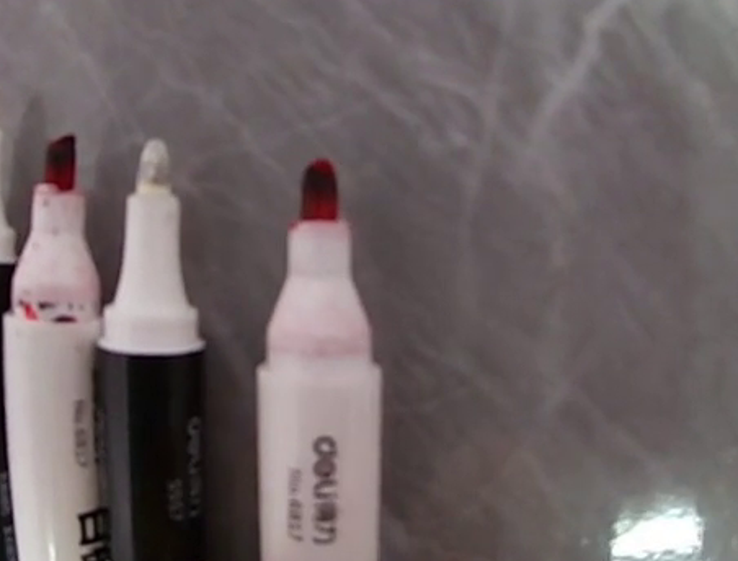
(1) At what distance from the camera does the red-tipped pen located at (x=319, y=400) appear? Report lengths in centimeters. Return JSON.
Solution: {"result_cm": 7.8}
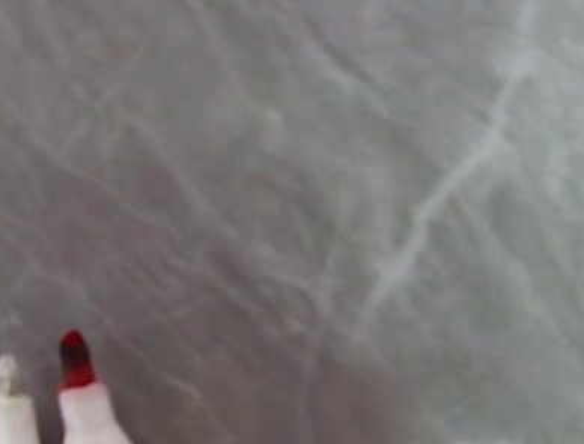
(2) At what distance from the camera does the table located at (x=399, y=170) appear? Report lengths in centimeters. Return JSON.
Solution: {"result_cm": 9.3}
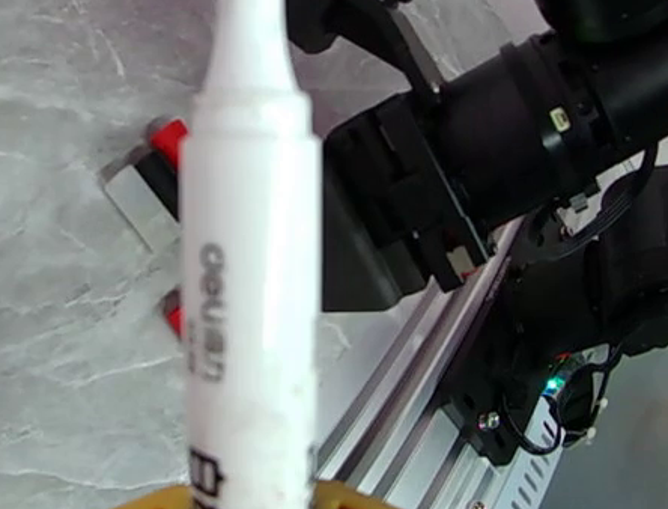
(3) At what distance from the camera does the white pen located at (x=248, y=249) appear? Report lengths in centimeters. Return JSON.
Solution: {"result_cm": 6.0}
